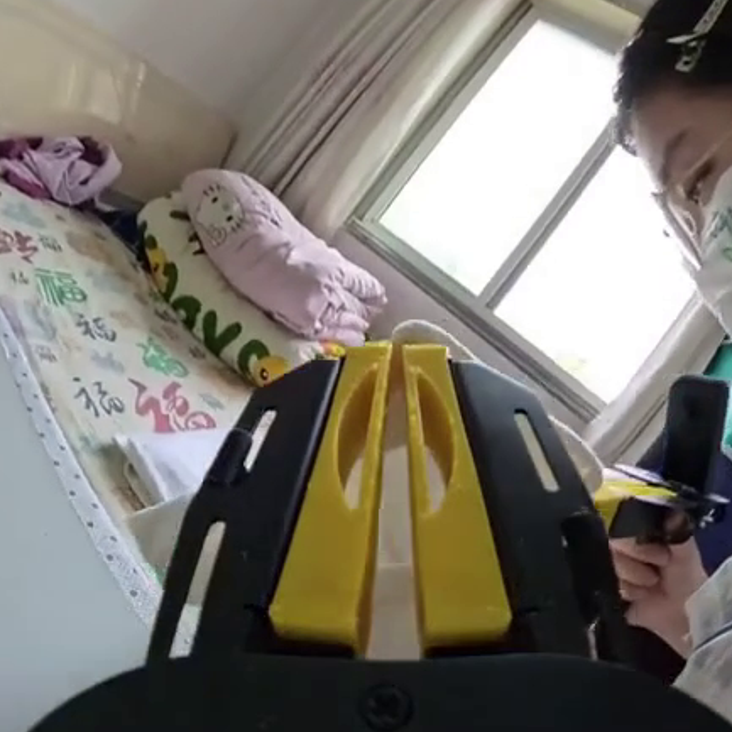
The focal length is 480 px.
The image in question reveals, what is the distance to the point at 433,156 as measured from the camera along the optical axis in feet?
7.446

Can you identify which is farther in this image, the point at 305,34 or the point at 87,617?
the point at 305,34

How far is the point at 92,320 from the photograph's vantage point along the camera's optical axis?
3.870 ft

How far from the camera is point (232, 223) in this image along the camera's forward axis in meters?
1.613

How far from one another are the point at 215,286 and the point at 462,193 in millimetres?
1303

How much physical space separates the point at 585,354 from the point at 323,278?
126.6cm

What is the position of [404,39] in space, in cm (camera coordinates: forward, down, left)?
(191.4, -153.6, -16.2)

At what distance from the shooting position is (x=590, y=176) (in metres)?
1.929

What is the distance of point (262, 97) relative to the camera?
2298mm

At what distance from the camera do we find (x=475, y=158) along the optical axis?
85.72 inches

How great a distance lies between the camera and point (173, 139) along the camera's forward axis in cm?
208.2

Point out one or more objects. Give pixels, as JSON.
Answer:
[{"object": "white long sleeve", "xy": [394, 557]}, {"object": "window", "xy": [529, 203]}]

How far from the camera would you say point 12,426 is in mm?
714

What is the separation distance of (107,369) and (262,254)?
68.0cm

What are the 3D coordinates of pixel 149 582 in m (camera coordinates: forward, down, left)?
(0.662, 0.338, 0.339)

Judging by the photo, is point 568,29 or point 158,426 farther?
point 568,29

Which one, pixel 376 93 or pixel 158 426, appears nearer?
pixel 158 426

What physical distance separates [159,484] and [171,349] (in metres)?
0.642
